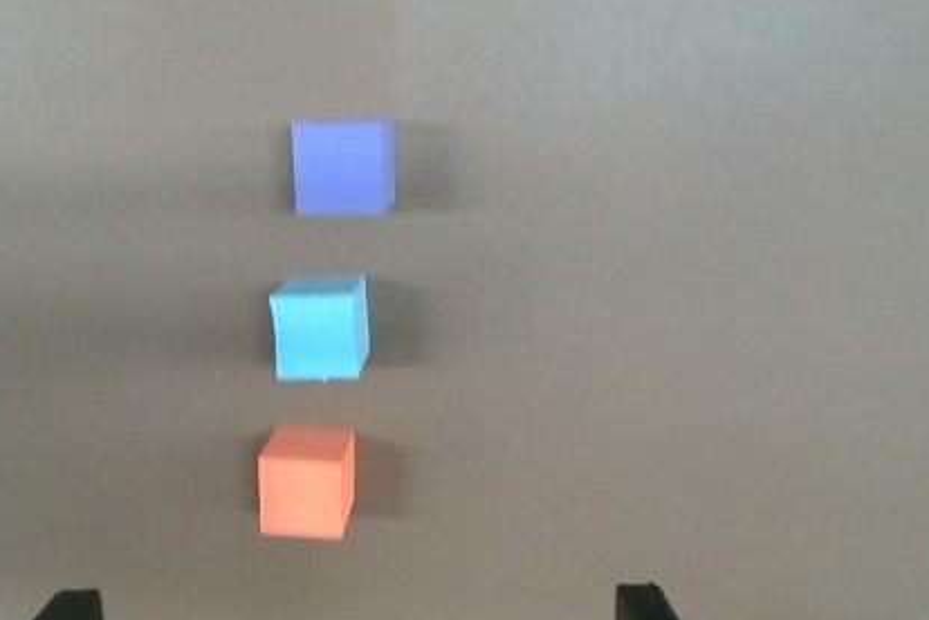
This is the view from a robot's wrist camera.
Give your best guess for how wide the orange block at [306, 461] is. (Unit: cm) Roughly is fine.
The orange block at [306, 461]: about 7 cm.
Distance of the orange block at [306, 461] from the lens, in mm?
It's roughly 636 mm from the lens.
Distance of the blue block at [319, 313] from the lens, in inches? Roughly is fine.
Maybe 24 in.
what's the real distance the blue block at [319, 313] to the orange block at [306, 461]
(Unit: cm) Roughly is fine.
I get 12 cm.
